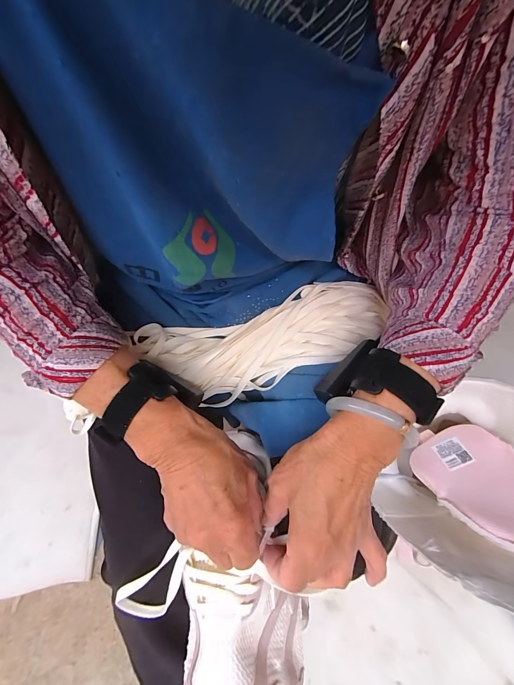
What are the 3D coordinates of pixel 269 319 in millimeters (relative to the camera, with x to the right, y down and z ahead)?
(13, -24, 318)

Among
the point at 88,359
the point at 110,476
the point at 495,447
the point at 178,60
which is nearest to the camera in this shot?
the point at 178,60

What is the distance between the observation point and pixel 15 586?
0.57 m

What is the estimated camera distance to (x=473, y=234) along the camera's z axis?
8.17 inches

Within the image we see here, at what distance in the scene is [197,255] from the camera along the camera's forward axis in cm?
22.6

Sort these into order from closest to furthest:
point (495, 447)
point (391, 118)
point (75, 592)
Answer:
point (391, 118)
point (495, 447)
point (75, 592)

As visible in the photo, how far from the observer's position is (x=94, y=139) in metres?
0.16

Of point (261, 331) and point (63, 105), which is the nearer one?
point (63, 105)

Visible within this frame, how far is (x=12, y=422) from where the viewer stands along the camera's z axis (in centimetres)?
69.5

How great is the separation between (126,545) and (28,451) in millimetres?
524

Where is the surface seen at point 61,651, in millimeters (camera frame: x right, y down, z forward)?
(-349, 552, 546)

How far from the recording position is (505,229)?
19.8cm

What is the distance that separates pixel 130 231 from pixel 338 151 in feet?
0.49

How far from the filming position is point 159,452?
8.94 inches

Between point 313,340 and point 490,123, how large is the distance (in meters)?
0.20

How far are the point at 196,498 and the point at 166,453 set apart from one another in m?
0.04

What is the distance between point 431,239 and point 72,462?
0.74 metres

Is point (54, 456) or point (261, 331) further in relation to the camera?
point (54, 456)

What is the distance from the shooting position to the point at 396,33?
0.15 m

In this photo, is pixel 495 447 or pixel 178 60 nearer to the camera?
pixel 178 60

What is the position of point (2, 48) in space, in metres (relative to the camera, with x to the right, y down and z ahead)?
(-0.110, -0.127, 0.132)

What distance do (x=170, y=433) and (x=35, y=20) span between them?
0.22 m

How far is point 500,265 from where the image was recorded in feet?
0.66
